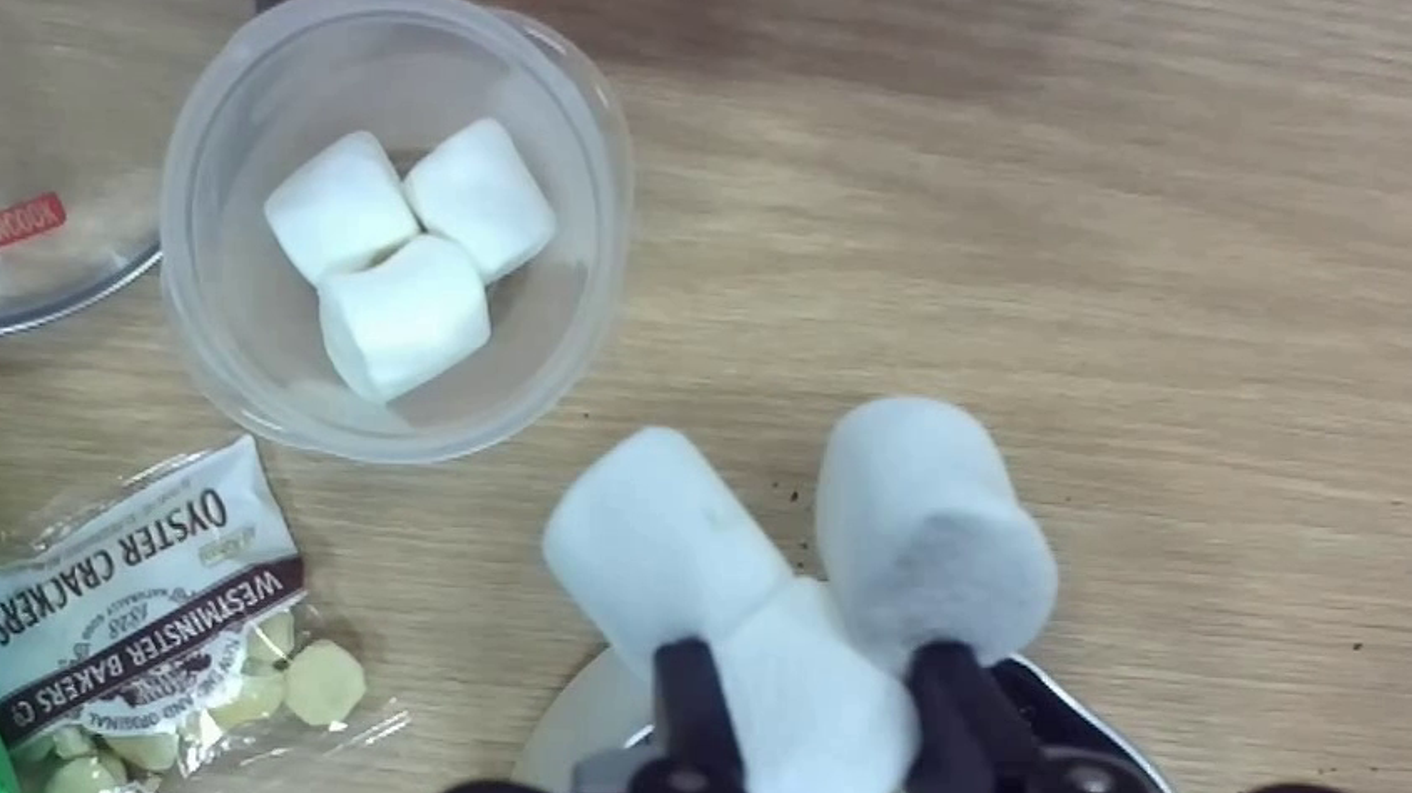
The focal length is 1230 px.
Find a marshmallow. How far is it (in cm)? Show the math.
Location: (473, 192)
Opposite edges: (442, 144), (522, 265)
Apparent size = sqrt((522 - 442)^2 + (265 - 144)^2) = 145 px
Actual size ≈ 2.9 cm
Distance = focal length * actual size / apparent size = 1230 * 2.9 / 145 = 24.6 cm
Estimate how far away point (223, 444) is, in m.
0.309
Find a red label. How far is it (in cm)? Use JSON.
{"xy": [35, 217], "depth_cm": 28.0}
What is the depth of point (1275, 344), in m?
0.318
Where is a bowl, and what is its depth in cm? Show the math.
Location: (398, 62)
Opposite edges: (161, 203), (627, 246)
Apparent size = sqrt((627 - 161)^2 + (246 - 203)^2) = 468 px
Actual size ≈ 9.0 cm
Distance = focal length * actual size / apparent size = 1230 * 9.0 / 468 = 23.7 cm
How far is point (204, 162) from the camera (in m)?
0.230
